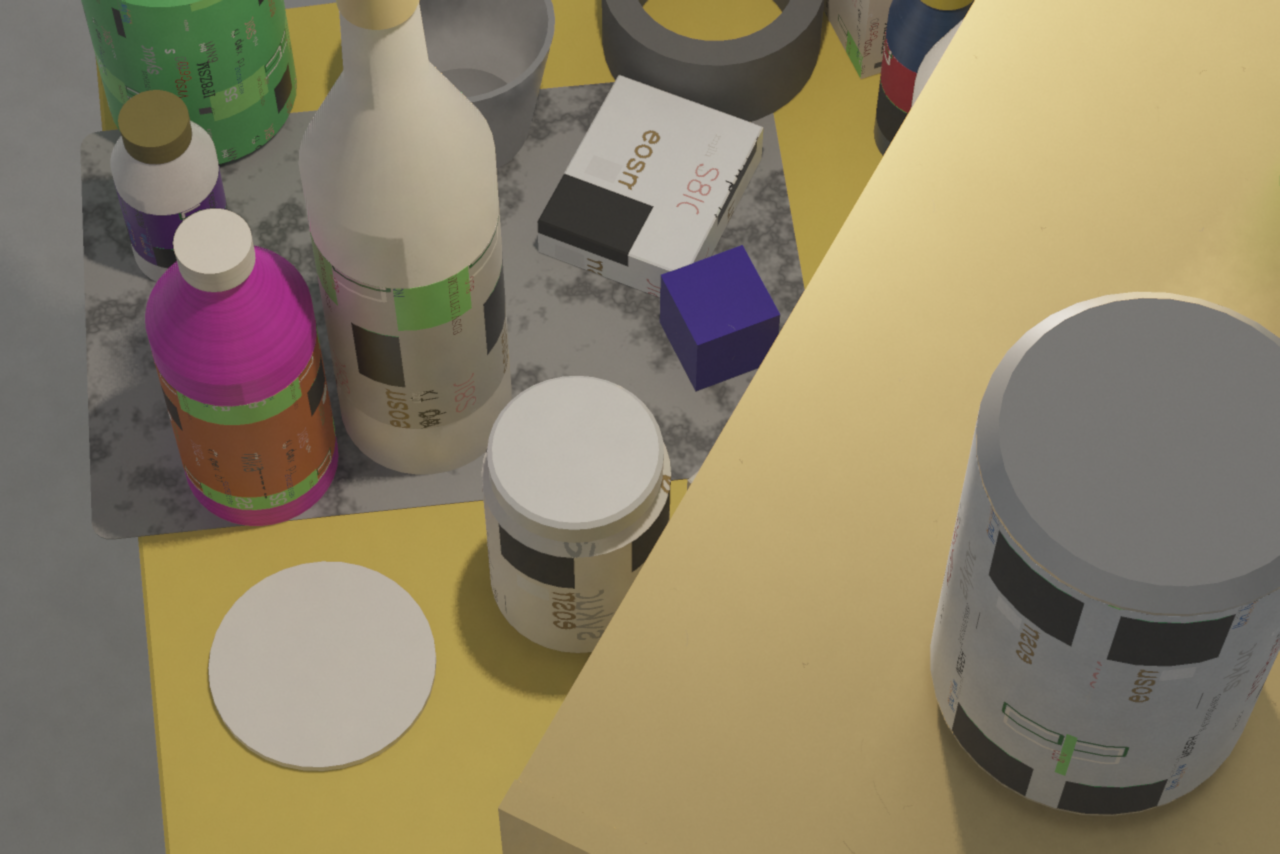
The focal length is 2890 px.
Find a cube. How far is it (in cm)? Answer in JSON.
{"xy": [718, 317], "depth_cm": 125.3}
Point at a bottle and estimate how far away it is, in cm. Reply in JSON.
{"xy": [162, 175], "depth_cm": 124.2}
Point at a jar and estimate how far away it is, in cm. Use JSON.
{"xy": [572, 506], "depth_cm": 112.5}
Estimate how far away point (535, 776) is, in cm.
65.5
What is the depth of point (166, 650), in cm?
121.8
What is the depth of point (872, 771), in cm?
65.6
